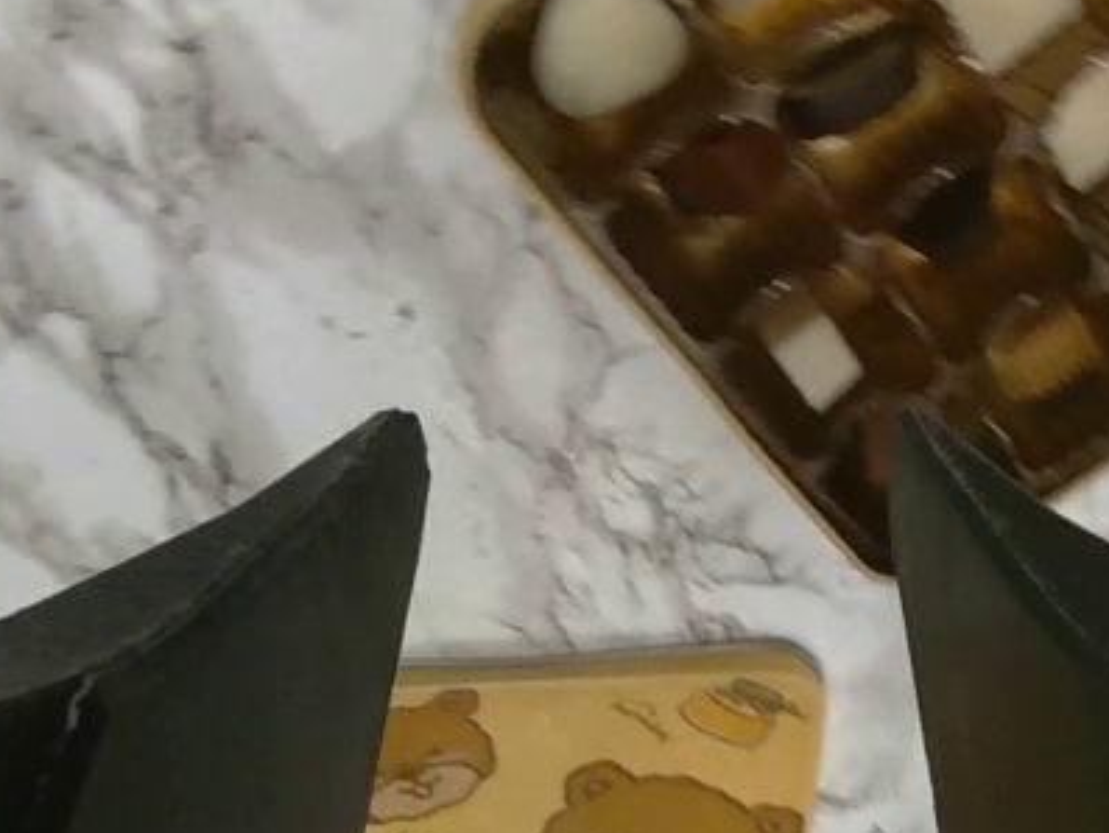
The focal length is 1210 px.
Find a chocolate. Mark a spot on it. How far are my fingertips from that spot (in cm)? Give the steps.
Where the fingertips would meet: pixel (653, 436), depth ≈ 14.9 cm
Chocolate: pixel (730, 169), depth ≈ 27.0 cm
Forward = object depth - fingertip depth = 27.0 - 14.9 = 12.1 cm
Right of the fingertips ≈ 1.1 cm
Down from the fingertips ≈ -4.4 cm
Distance = √(forward² + right² + down²) = √(12.1² + 1.1² + (-4.4)²) = 12.9 cm
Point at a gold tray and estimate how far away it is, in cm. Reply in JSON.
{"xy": [886, 255], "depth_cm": 29.2}
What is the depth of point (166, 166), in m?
0.293
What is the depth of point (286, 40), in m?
0.285
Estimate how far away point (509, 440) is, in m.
0.339
